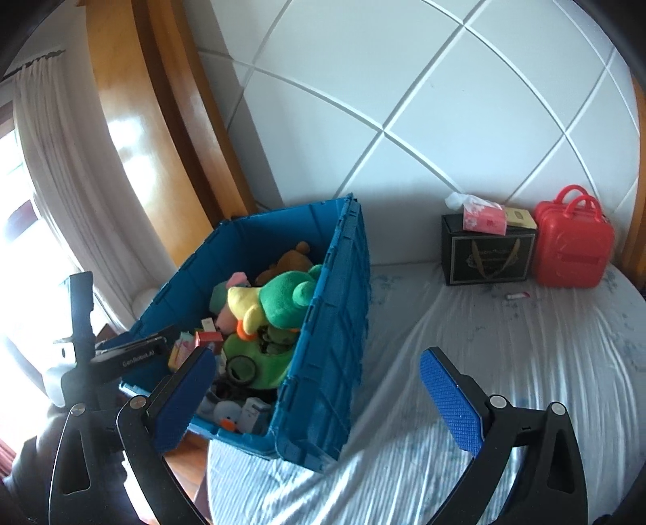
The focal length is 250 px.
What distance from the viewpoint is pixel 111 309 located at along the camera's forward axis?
949mm

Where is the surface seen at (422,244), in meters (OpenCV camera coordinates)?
(0.333, -0.102, 0.746)

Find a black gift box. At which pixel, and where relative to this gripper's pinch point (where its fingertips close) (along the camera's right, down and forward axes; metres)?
[489, 254], offset (0.458, -0.094, 0.423)

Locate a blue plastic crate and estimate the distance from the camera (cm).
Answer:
(334, 323), 31.1 cm

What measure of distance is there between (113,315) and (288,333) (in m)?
1.150

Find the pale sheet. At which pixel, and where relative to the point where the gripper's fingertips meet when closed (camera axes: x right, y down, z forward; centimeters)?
(504, 343), offset (44.7, 12.7, 33.0)

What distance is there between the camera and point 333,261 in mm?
393

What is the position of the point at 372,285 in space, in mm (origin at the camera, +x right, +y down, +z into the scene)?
(168, 31, 765)

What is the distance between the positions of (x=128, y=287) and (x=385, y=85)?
60.76 inches

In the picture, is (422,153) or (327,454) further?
(422,153)

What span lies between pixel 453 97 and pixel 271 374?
2.475 feet

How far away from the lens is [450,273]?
637mm

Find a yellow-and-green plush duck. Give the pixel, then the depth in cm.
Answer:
(279,299), 37.9 cm

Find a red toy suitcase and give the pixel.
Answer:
[571,242]

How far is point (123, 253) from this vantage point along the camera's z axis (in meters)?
1.111

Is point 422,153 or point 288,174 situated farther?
point 288,174

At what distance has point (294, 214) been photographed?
66.1 centimetres

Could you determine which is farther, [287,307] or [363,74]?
[363,74]

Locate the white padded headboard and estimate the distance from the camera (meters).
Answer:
(424, 120), 0.515 meters

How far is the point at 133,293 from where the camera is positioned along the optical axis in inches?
46.07

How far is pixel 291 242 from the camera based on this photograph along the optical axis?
0.713 m

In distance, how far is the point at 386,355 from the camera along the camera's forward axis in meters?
0.556

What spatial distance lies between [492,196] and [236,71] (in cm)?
84.1
